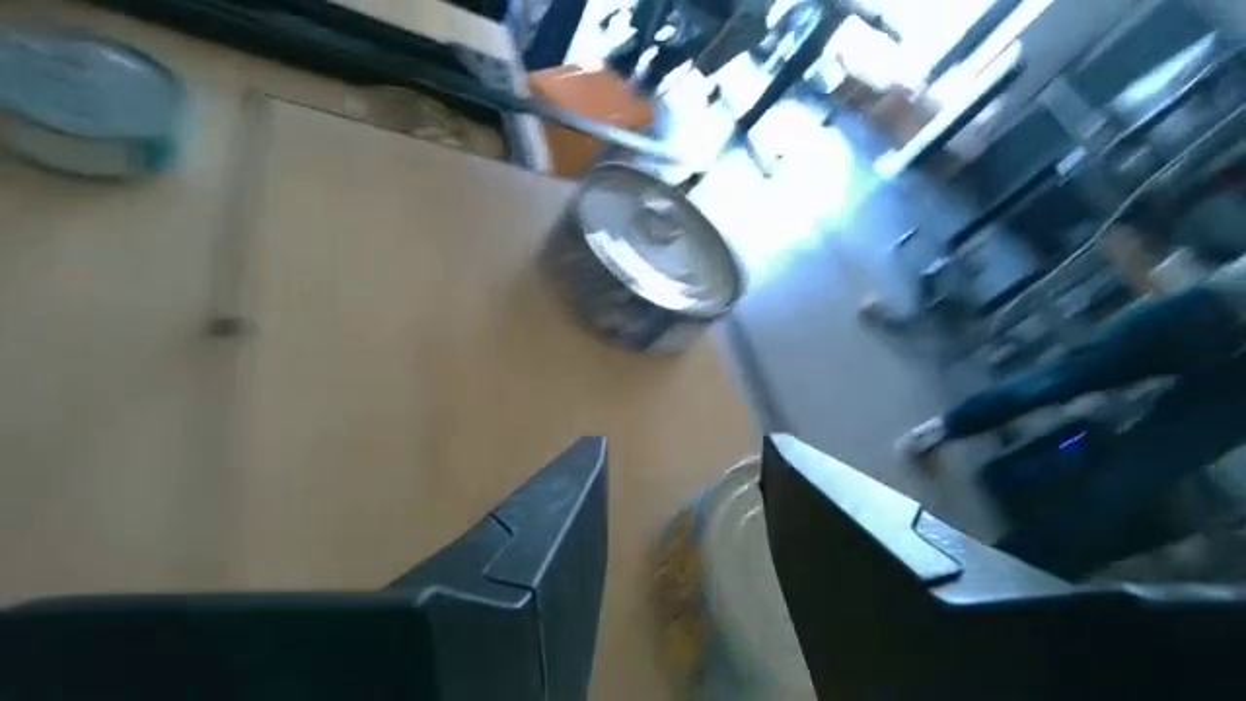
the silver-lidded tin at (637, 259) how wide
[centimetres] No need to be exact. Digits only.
8
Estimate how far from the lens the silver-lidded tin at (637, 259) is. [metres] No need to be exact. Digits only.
0.25
